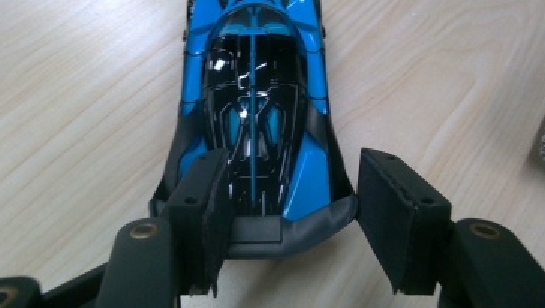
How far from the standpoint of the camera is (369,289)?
0.12 metres

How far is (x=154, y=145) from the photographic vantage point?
150mm

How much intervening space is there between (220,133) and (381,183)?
5.4 cm

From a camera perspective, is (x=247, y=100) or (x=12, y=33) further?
(x=12, y=33)

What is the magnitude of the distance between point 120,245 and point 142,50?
14.4cm

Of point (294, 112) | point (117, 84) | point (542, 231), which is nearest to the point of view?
point (294, 112)

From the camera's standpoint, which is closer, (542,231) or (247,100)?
(247,100)

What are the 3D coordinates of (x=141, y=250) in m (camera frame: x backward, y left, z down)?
(-0.060, 0.025, 0.018)

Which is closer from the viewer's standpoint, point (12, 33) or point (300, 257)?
point (300, 257)

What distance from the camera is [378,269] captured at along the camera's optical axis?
0.420 ft

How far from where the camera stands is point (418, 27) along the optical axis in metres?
0.18

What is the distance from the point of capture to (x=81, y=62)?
0.565ft

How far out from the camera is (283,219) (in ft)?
0.31

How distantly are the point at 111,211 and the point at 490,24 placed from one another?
0.724ft

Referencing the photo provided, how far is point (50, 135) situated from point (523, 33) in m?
0.25

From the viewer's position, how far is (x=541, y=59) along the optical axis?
6.88 inches

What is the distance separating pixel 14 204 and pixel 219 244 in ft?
0.38

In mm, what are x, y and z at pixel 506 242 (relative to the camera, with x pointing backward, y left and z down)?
(-62, -44, 17)

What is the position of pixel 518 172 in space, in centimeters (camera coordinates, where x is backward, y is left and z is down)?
(-14.6, -10.9, 0.8)

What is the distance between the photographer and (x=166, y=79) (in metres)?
0.17

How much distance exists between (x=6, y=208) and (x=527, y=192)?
226 mm

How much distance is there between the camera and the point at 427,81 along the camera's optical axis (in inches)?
6.61

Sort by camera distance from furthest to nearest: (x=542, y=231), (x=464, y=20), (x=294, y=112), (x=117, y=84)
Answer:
1. (x=464, y=20)
2. (x=117, y=84)
3. (x=542, y=231)
4. (x=294, y=112)
